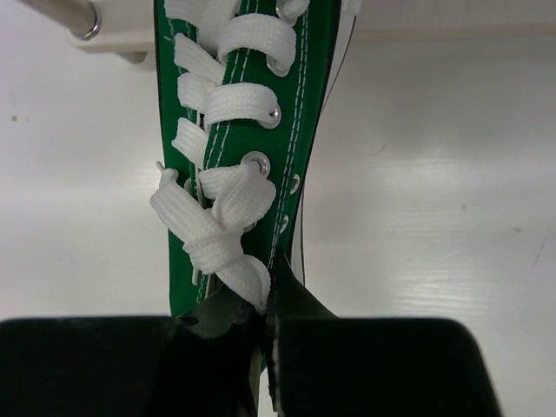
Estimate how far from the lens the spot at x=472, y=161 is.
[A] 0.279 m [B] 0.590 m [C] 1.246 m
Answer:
A
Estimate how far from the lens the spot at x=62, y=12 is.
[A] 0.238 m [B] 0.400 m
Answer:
A
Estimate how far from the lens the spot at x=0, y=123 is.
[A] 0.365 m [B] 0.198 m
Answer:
A
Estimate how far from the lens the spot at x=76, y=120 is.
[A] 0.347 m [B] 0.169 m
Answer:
A
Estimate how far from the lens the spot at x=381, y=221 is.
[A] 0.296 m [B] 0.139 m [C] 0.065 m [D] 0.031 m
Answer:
A
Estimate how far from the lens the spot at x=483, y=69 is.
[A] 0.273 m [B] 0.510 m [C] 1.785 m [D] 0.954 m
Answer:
A
